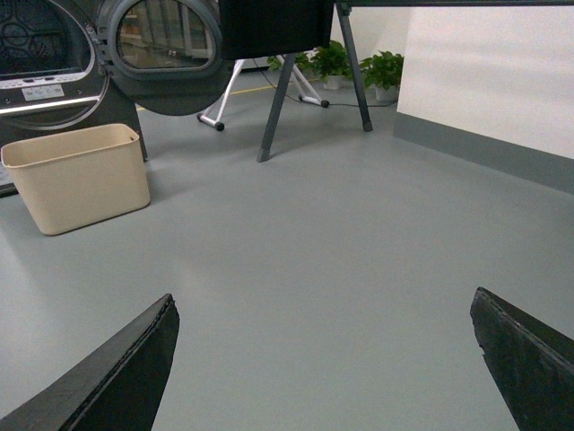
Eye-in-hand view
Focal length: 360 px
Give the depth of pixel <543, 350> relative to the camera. That's 7.5 centimetres.
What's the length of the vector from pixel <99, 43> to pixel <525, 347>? Looks like 154.6 centimetres.
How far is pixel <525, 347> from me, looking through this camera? Depth: 7.9 centimetres.
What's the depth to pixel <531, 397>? Maybe 7.7 centimetres.
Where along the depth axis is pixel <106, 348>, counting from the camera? The depth is 7.4 centimetres.
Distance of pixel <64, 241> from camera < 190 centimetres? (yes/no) Yes.
